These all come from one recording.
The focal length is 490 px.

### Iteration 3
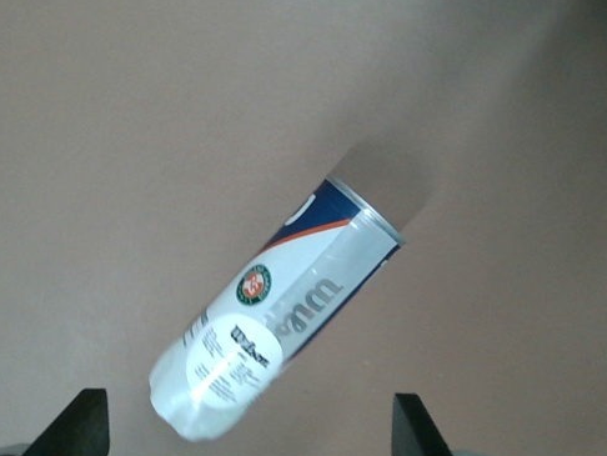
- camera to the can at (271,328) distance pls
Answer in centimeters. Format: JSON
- {"answer_cm": 32.1}
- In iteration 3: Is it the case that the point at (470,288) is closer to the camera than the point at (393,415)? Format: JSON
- {"answer": false}

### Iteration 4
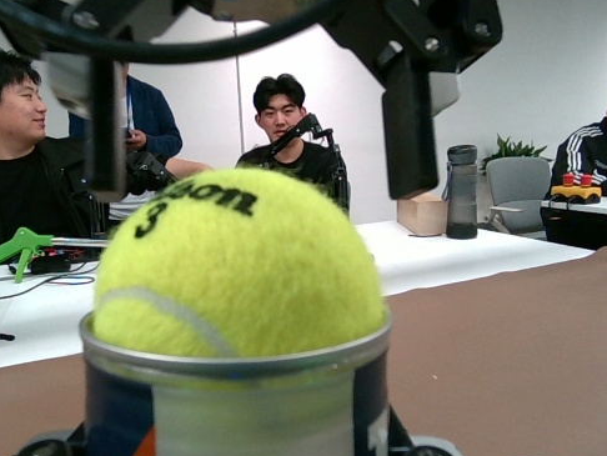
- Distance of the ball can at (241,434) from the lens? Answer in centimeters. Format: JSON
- {"answer_cm": 8.4}
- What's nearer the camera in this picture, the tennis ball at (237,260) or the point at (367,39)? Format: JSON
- {"answer": "tennis ball at (237,260)"}
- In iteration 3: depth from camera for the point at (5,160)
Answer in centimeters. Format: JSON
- {"answer_cm": 36.9}
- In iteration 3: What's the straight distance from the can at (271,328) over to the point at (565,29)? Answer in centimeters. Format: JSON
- {"answer_cm": 31.4}

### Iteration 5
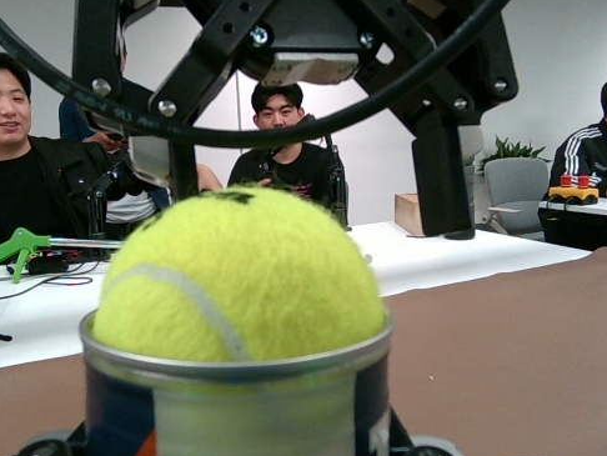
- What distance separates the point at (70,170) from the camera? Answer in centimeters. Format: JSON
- {"answer_cm": 141.2}
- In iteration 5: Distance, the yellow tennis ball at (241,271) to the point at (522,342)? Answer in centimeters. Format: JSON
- {"answer_cm": 60.6}
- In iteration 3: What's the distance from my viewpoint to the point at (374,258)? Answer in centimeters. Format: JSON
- {"answer_cm": 32.8}
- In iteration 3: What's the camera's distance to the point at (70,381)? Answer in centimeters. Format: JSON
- {"answer_cm": 39.6}
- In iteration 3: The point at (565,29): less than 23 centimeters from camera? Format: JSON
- {"answer": false}
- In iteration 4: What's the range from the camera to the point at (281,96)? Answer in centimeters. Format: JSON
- {"answer_cm": 164.8}
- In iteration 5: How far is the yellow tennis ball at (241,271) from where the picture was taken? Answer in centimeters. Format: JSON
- {"answer_cm": 8.8}
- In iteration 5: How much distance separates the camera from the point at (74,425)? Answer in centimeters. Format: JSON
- {"answer_cm": 43.9}
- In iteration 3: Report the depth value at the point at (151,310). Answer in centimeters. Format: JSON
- {"answer_cm": 39.2}
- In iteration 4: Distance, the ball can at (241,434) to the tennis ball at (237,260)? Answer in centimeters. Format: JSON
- {"answer_cm": 3.1}
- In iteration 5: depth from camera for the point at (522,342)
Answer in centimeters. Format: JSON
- {"answer_cm": 60.7}
